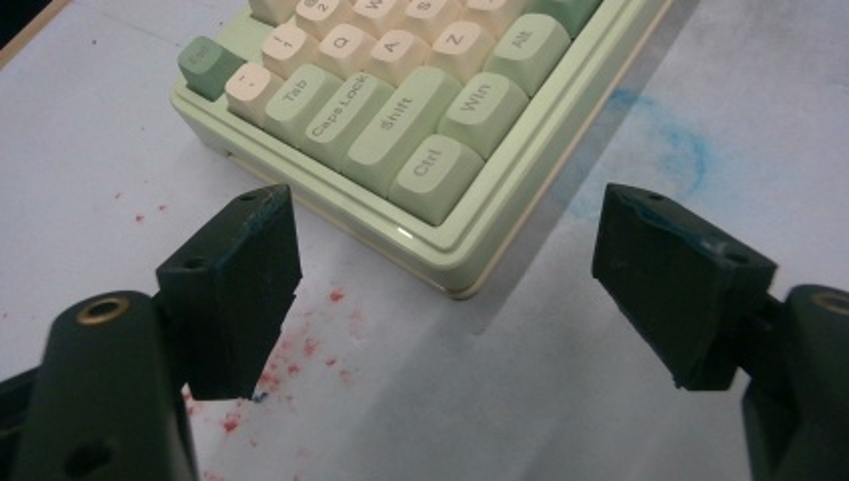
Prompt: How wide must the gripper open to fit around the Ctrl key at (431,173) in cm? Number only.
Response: 1.7

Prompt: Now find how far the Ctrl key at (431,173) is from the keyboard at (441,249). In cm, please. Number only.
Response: 2.0

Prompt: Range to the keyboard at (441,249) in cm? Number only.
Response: 11.2

